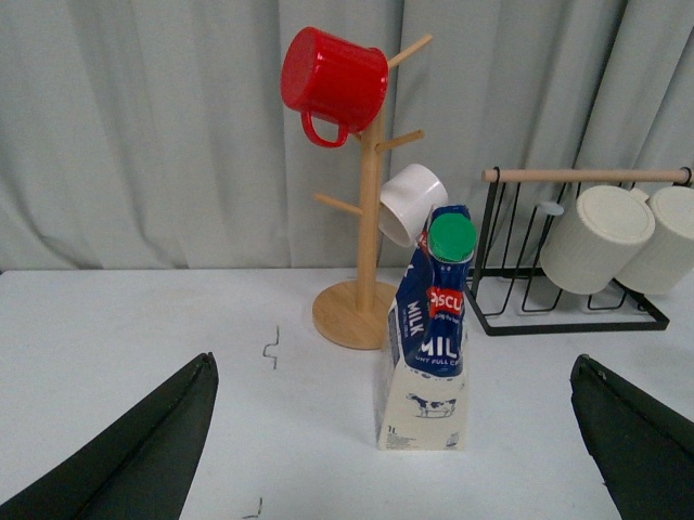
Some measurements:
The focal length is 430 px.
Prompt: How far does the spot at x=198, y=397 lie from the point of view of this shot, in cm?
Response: 9 centimeters

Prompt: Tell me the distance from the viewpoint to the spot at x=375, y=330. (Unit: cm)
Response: 49 centimeters

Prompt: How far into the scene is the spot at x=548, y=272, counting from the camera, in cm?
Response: 49 centimeters

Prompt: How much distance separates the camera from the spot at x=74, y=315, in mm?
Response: 526 millimeters

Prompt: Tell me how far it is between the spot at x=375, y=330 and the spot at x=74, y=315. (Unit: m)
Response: 0.37 meters

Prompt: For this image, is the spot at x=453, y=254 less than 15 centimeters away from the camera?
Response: No

